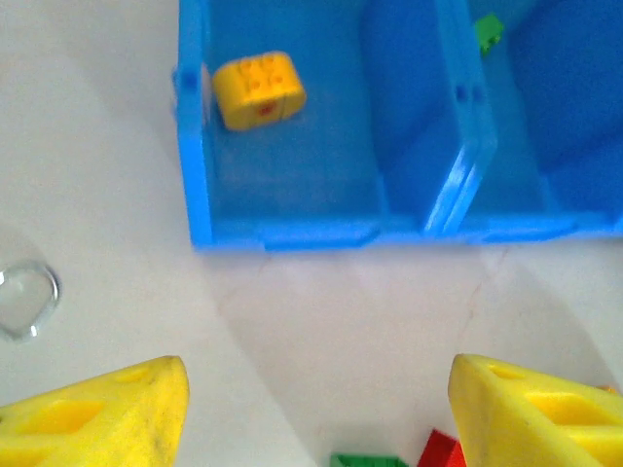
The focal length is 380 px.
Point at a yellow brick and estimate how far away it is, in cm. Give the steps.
Position in the image: (259, 90)
Opposite edges: (217, 102), (299, 78)
Apparent size = sqrt((299 - 217)^2 + (102 - 78)^2) = 85 px
True size ≈ 6.0 cm
Distance from the camera = focal length * true size / apparent size = 380 * 6.0 / 85 = 26.8 cm
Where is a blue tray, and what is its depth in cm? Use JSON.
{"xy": [293, 233], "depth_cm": 22.8}
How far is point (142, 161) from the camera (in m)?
0.28
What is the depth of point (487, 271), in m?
0.31
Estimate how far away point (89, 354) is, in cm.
23.8
